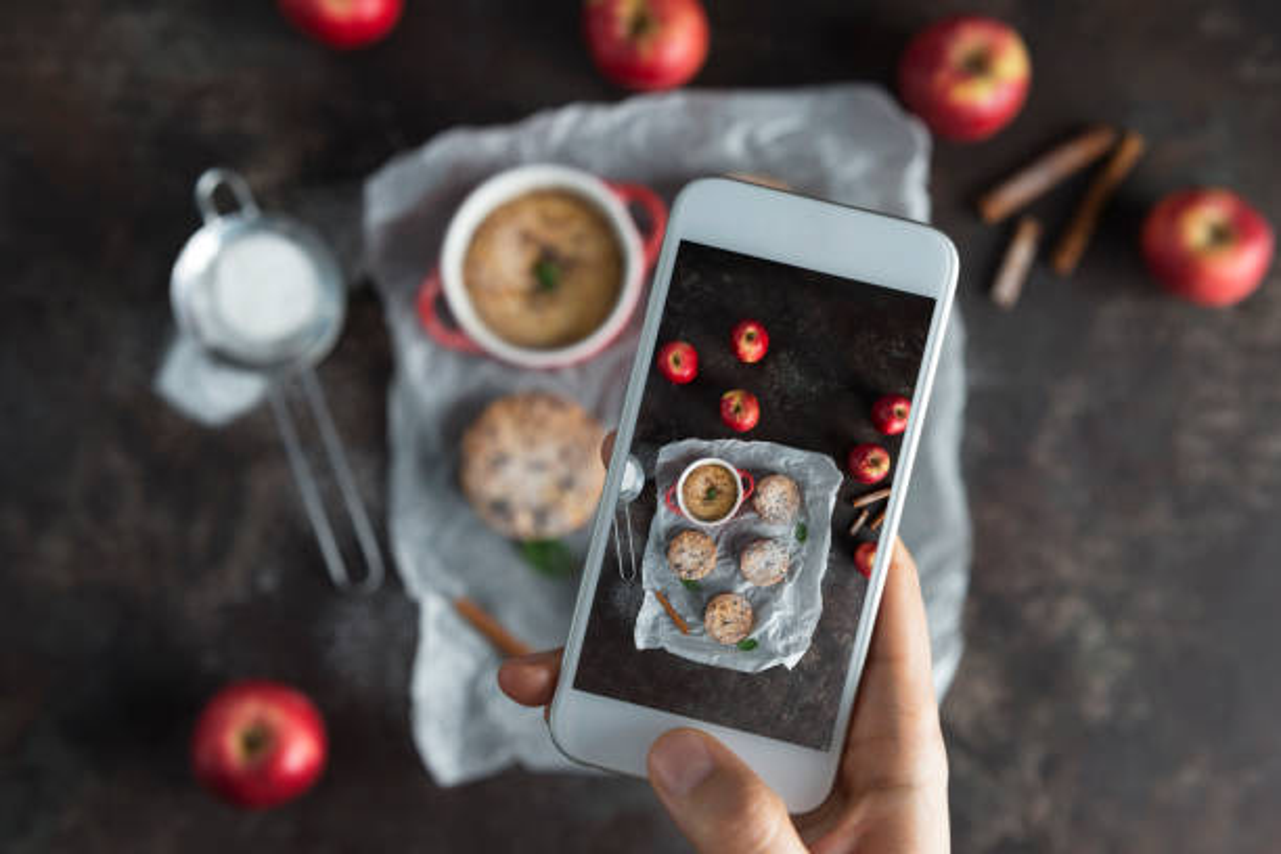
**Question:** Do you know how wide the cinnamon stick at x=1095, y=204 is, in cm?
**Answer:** 1.1

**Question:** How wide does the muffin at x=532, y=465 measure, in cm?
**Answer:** 7.3

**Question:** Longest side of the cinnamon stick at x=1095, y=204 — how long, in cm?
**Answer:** 8.2

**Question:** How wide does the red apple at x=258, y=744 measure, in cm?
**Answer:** 6.6

